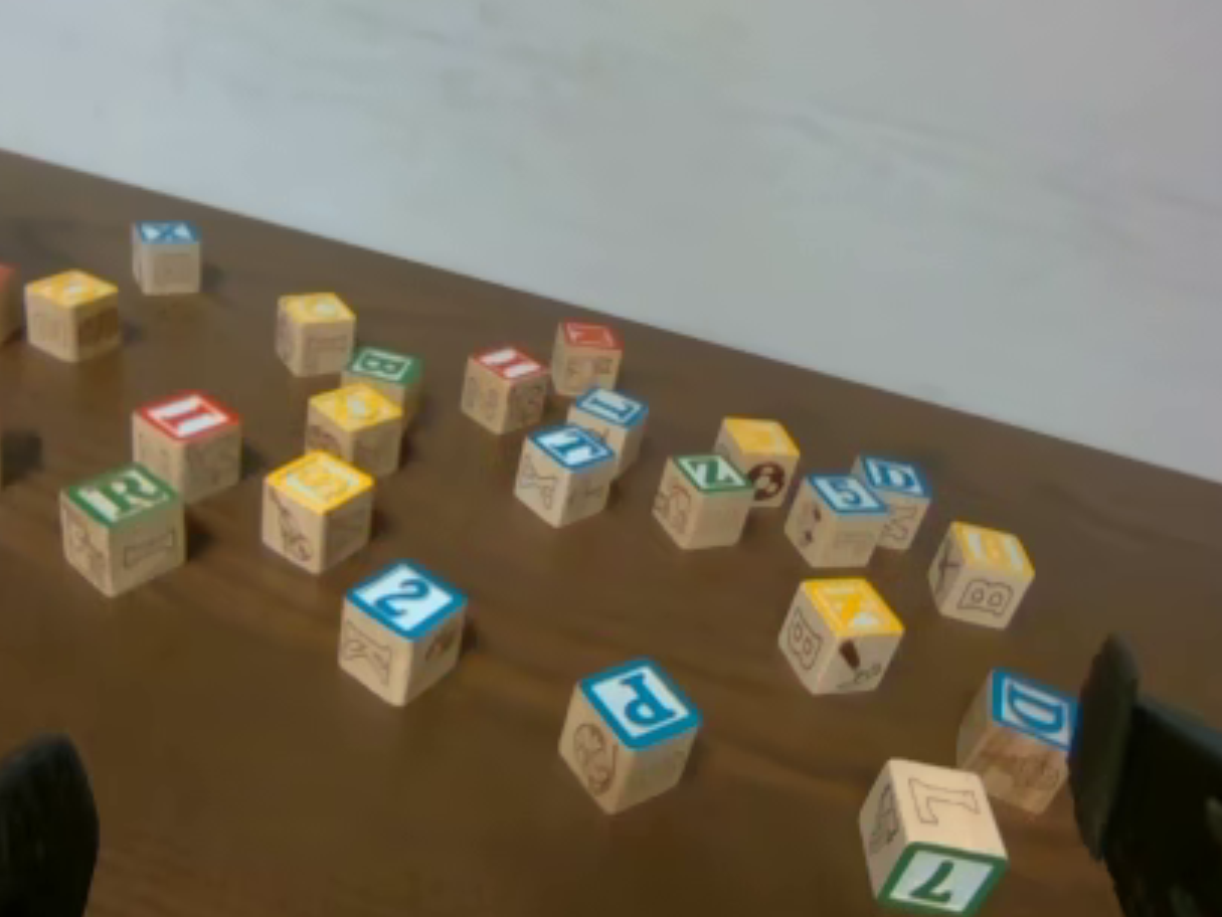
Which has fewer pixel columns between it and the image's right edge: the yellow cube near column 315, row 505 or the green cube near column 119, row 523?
The yellow cube
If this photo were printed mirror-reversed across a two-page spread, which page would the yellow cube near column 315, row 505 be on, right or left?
Right
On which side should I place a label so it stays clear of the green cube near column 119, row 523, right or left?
Right
